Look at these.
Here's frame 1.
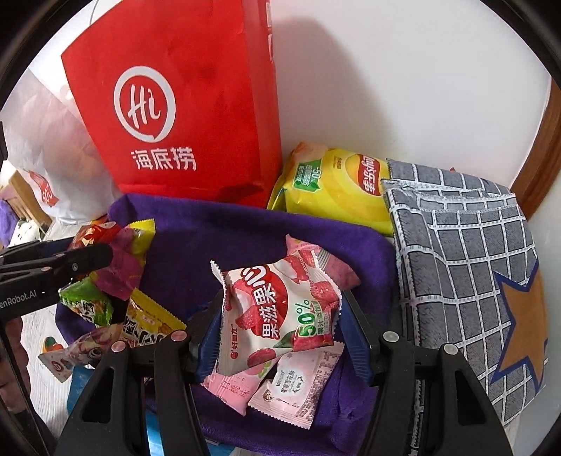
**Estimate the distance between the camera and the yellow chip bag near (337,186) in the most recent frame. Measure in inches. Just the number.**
8.8

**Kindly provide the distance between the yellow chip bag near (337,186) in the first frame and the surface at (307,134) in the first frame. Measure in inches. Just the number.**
4.1

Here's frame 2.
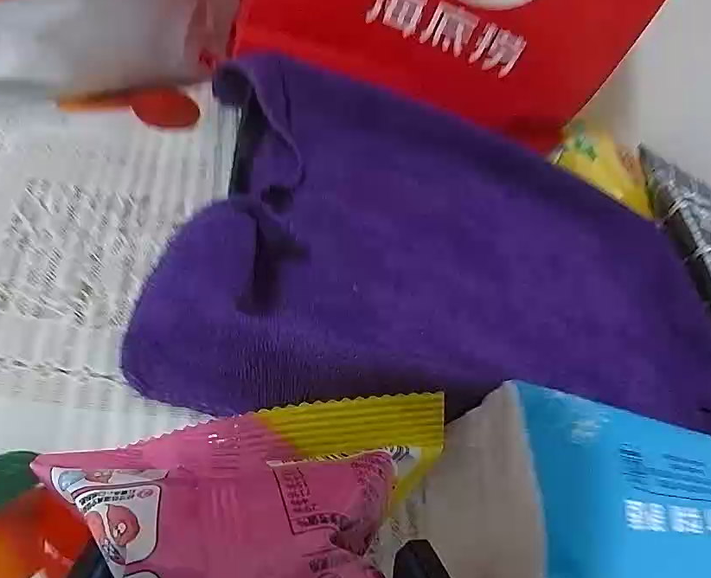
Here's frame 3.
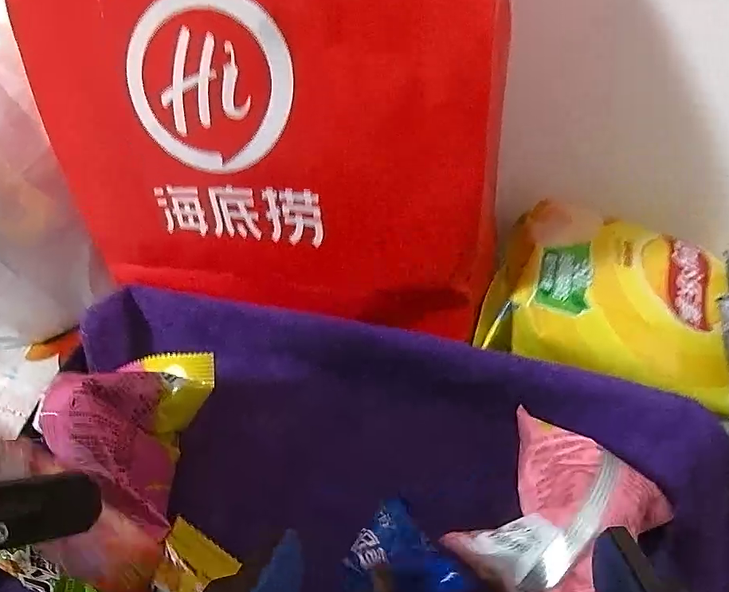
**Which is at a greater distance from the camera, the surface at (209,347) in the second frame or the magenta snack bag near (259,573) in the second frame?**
surface at (209,347) in the second frame

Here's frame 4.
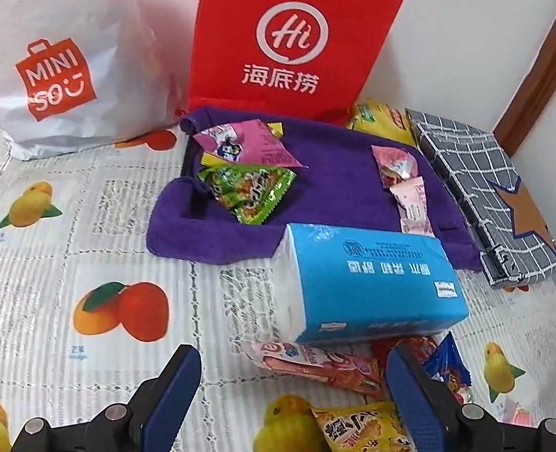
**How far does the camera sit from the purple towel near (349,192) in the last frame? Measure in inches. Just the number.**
14.6

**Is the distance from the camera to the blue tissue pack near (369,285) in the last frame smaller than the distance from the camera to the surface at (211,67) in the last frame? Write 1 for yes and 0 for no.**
1

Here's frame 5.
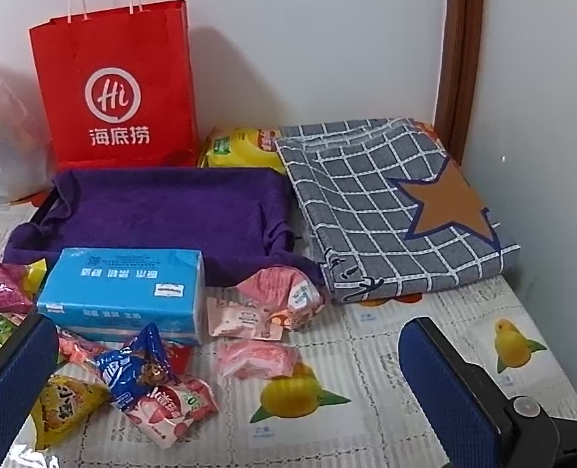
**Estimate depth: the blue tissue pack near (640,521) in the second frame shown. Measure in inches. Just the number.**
5.5

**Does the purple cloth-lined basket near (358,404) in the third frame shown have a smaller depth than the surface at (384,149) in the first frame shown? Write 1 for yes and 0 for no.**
1

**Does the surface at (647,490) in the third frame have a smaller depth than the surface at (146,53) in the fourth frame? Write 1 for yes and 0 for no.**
1

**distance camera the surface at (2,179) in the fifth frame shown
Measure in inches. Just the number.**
19.9

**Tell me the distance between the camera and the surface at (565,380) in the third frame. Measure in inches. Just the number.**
7.9

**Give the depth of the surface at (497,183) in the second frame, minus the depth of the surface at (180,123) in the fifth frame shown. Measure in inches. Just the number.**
-7.7

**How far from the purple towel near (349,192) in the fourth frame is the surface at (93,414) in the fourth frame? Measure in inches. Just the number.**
13.8

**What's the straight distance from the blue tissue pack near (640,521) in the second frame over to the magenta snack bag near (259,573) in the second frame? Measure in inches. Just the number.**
5.0

